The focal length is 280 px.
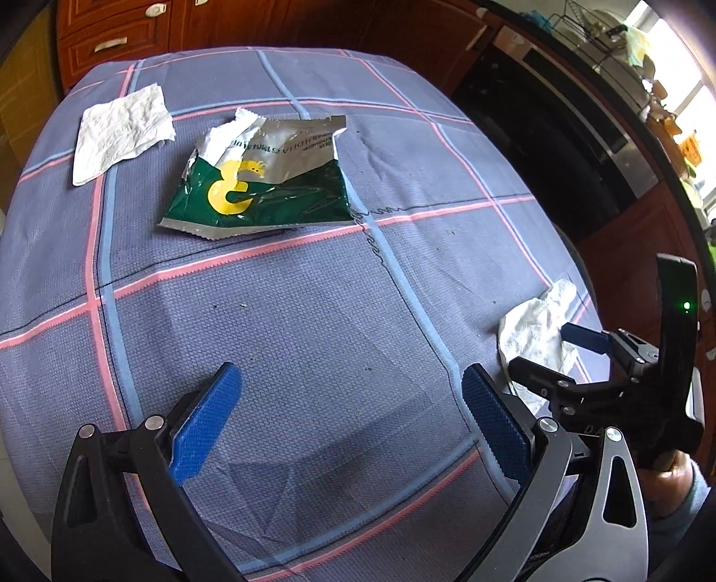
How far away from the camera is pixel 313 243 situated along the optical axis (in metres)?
0.15

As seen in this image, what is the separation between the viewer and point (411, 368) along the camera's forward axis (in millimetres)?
144

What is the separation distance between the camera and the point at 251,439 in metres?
0.10

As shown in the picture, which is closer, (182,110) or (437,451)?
(437,451)

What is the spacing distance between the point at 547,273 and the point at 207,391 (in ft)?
1.01

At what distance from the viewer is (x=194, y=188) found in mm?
133

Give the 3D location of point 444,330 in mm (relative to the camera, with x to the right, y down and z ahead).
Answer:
(57, 23, 162)

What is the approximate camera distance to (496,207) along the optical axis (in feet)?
0.82

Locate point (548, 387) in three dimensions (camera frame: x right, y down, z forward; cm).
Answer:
(12.1, 5.8, 12.9)

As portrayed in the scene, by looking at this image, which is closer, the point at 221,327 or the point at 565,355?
the point at 221,327

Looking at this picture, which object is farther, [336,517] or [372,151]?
[372,151]

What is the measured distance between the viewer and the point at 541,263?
0.24 meters

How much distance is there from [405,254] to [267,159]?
113 mm

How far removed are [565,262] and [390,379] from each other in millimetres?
301

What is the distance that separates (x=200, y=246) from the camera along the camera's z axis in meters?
0.13

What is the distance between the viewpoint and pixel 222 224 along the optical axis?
0.446 feet

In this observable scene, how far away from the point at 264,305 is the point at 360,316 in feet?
0.17
